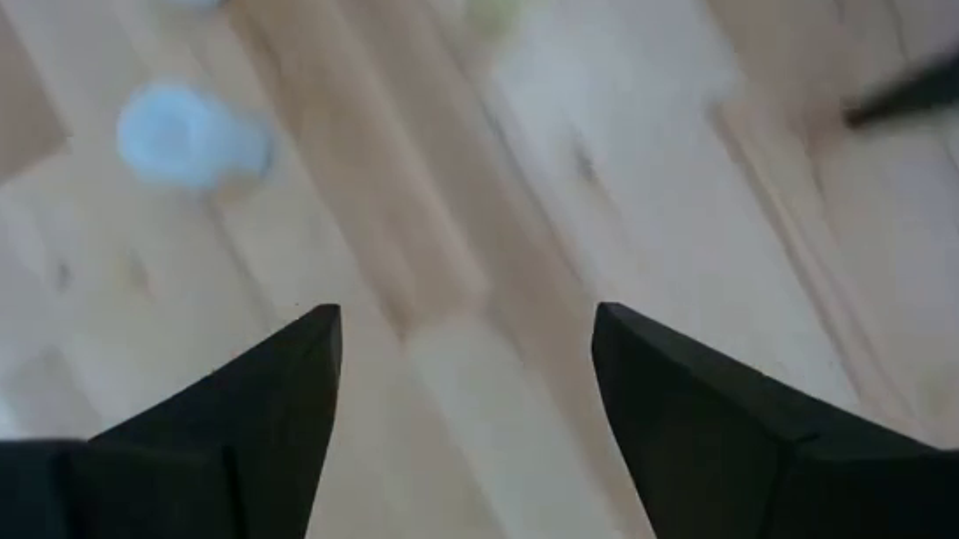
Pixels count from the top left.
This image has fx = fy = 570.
Input: Estimate the gripper-frame move that brings the fingertips to the white bottle at pixel column 190, row 148. Report lengths in centimetres. Answer in a sentence.
Output: It's 8.6 cm to the left, 1.6 cm up and 8.8 cm forward.
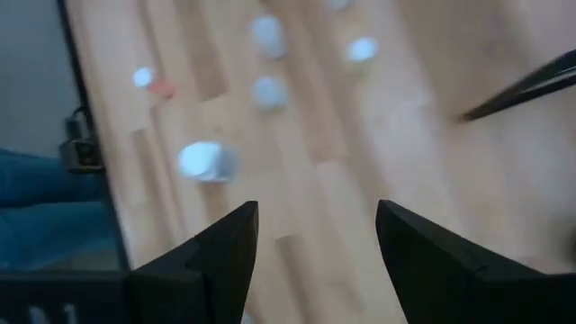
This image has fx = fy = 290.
Input: Estimate the gripper-frame move that brings the fingertips to the white cap at pixel column 363, row 49. Report lengths in centimetres. Answer in a sentence.
Output: It's 7.2 cm to the right, 6.3 cm up and 26.9 cm forward.
